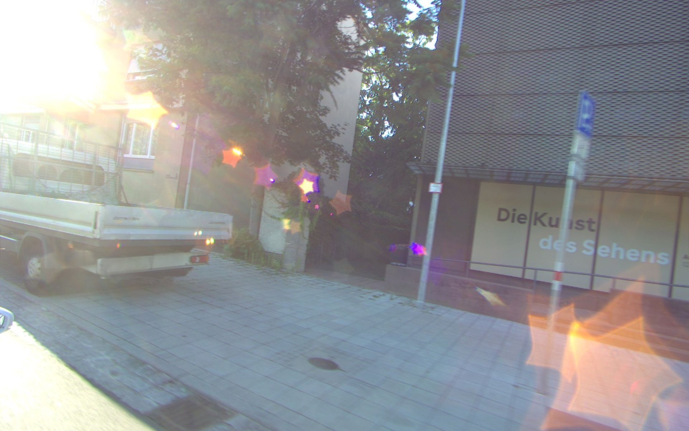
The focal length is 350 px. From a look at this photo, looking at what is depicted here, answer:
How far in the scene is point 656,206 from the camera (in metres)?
8.83

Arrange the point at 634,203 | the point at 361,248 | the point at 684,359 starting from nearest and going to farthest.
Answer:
the point at 684,359 < the point at 634,203 < the point at 361,248

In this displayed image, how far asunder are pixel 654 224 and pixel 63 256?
12280 millimetres

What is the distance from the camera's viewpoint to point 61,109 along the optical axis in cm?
1494

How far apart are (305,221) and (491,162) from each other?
5.73 meters

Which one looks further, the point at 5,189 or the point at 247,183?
the point at 247,183

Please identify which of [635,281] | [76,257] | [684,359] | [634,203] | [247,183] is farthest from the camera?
[247,183]

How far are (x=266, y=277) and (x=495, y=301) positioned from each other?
507 centimetres

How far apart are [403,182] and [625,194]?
71.6 ft

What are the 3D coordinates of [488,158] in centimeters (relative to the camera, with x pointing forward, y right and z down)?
(971, 391, -175)

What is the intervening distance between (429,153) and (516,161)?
233 centimetres

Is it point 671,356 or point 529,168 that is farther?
point 529,168

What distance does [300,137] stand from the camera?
11.1 m

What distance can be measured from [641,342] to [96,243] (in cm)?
866

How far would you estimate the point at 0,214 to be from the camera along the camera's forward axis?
18.2 ft

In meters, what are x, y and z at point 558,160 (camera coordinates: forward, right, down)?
(9.06, 5.44, -1.60)

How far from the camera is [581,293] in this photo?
887 centimetres

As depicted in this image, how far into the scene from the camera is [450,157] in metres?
10.5

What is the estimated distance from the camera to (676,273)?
8.62m

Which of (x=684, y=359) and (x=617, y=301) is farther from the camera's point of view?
(x=617, y=301)

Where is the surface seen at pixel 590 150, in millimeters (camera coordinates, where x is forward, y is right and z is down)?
(3862, 2666, -785)

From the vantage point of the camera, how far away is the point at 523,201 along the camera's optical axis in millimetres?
10025

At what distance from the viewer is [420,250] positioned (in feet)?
34.3
